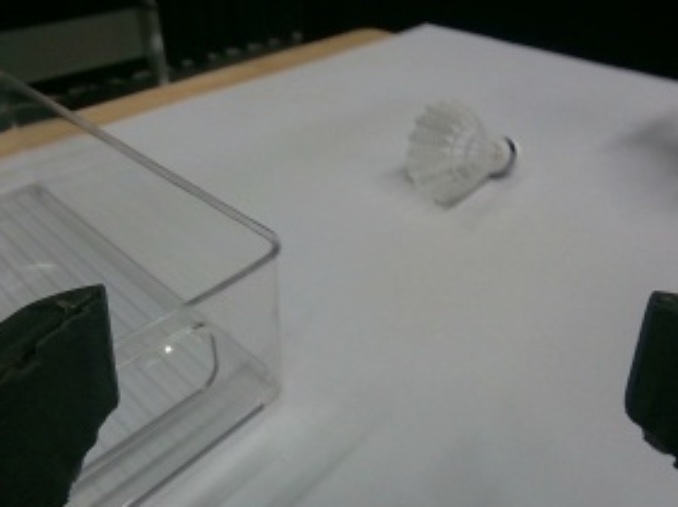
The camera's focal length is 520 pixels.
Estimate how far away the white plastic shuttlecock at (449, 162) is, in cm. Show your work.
Physical size ≈ 5.8 cm
Edges: (426, 194), (480, 120)
Size in pixels = √((480 - 426)² + (194 - 120)²) = 92 px
Depth = focal length · physical size / size in pixels = 520 · 5.8 / 92 = 32.8 cm
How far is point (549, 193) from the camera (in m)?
0.361
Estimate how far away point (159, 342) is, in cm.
15.1
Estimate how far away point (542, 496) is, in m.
0.193
